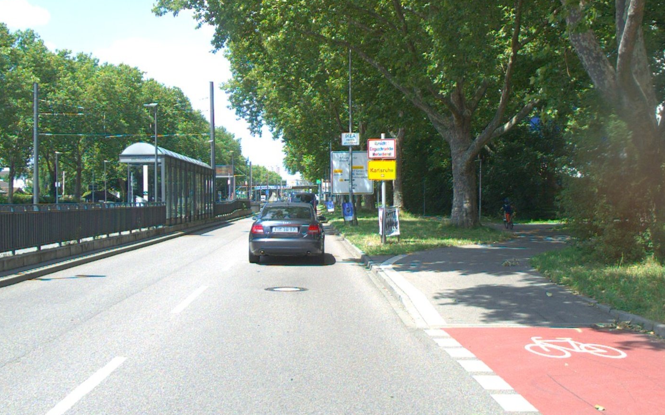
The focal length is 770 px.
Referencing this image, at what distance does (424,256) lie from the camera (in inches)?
754

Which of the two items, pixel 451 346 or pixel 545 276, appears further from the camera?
pixel 545 276

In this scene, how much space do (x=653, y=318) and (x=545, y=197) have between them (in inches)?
1982

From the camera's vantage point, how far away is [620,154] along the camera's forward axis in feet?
48.9

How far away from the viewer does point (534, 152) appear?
5511cm

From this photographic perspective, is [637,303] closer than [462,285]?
Yes

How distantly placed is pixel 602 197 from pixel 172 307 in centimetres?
876

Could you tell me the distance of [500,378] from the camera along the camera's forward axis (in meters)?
6.67

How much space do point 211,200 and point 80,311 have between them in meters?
36.0

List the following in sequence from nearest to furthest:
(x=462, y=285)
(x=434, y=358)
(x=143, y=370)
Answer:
1. (x=143, y=370)
2. (x=434, y=358)
3. (x=462, y=285)

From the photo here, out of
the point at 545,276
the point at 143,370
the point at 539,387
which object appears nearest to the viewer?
the point at 539,387

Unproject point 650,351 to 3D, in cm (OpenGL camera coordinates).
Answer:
(329, -141, -806)

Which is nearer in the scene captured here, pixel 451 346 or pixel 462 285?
pixel 451 346

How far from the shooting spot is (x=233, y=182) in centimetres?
6254

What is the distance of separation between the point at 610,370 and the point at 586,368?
217mm

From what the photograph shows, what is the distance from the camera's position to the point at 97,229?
20620 millimetres

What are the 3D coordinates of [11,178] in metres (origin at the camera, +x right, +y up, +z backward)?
(-33.06, 2.90, -78.28)

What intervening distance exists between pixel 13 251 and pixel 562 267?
10.4m

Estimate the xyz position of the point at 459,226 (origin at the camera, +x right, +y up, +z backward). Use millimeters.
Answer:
(5336, -734, -32513)

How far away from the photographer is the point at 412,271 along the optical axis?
15441mm

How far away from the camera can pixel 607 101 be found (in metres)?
14.7

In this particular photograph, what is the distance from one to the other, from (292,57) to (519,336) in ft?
158

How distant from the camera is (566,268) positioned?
14.2m
